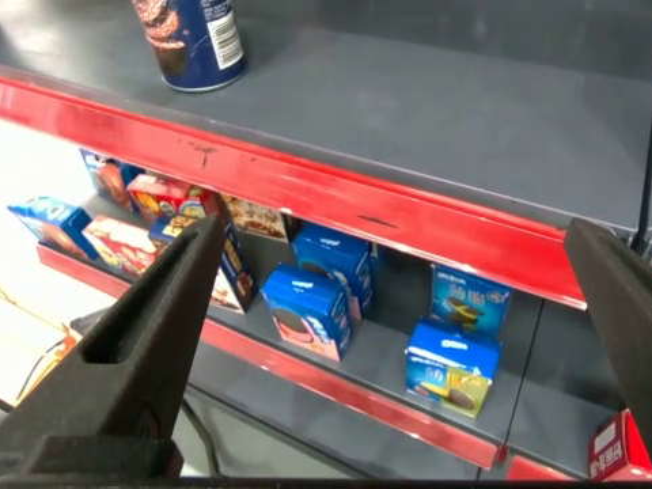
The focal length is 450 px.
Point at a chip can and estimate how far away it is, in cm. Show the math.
Location: (192, 31)
Edges: (154, 50), (235, 28)
Size in the image = sqrt((235 - 154)**2 + (50 - 28)**2) = 84 px
Real size ~ 5.8 cm
Distance from the camera = focal length * real size / size in the image = 450 * 5.8 / 84 = 31.1 cm
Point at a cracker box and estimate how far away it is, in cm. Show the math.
Location: (306, 298)
Edges: (262, 291), (350, 326)
Size in the image = sqrt((350 - 262)**2 + (326 - 291)**2) = 95 px
Real size ~ 12.2 cm
Distance from the camera = focal length * real size / size in the image = 450 * 12.2 / 95 = 57.8 cm
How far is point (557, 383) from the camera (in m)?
0.571
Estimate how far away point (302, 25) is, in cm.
38.1
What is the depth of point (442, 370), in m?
0.492
